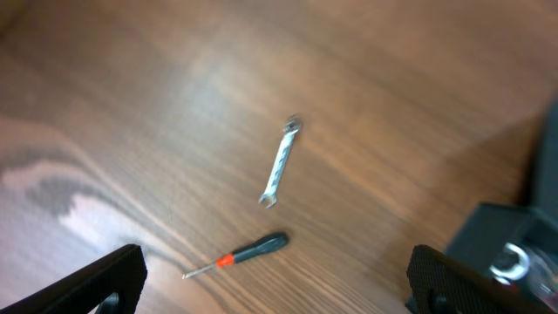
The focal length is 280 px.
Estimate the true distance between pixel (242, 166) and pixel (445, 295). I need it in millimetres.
326

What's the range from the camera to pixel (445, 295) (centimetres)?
8

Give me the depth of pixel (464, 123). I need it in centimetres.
40

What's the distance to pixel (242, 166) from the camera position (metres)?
0.39

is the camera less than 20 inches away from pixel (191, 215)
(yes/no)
yes

